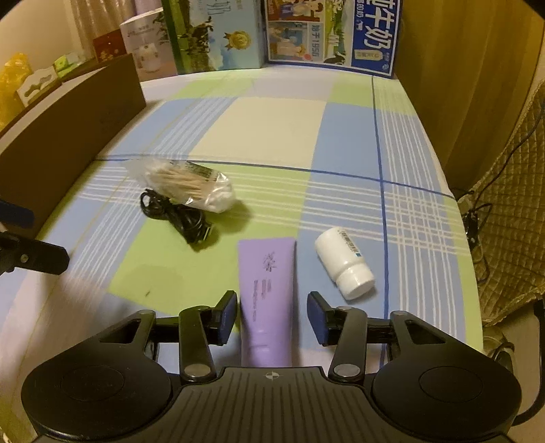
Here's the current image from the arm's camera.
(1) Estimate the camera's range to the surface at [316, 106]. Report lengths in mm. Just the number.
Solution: 337
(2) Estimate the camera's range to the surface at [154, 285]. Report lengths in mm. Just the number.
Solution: 185
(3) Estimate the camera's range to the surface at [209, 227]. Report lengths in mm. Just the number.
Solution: 202
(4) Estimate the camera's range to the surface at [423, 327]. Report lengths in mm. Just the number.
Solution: 74
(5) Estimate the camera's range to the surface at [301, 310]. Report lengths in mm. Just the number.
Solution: 167
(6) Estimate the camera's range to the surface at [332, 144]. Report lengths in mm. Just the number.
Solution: 279
